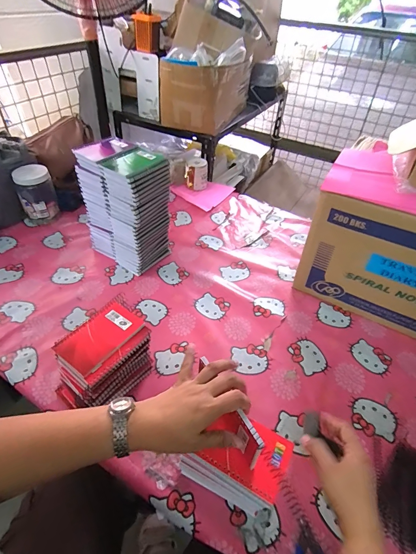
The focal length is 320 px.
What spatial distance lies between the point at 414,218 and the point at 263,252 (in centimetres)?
41.6

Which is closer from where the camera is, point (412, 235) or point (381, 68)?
point (412, 235)

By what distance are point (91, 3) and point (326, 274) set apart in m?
0.89

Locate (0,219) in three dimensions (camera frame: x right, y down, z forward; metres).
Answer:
(-0.628, -0.175, 0.964)

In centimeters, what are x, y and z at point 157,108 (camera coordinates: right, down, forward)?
(-19.2, -64.1, 121.1)

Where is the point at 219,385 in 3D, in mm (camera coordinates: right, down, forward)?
(14, 133, 391)

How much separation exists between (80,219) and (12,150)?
0.26 m

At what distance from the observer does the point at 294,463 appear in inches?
21.12

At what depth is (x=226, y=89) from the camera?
115.6cm

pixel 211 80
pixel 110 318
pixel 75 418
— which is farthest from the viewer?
pixel 211 80

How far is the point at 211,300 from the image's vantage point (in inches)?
31.53

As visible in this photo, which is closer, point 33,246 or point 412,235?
point 412,235

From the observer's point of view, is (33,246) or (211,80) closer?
(33,246)

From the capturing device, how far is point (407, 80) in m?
1.44

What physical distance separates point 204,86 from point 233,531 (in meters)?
1.15

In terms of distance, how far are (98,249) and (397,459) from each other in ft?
2.72

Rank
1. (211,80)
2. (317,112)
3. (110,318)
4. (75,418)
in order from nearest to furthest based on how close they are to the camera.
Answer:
(75,418) → (110,318) → (211,80) → (317,112)

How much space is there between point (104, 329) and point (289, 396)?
0.37 m

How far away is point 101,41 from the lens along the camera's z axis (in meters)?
1.10

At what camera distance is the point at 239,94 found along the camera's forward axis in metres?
1.25

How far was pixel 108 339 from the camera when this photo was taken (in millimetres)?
536

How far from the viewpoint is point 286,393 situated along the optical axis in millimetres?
627

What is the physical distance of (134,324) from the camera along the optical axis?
0.56 meters
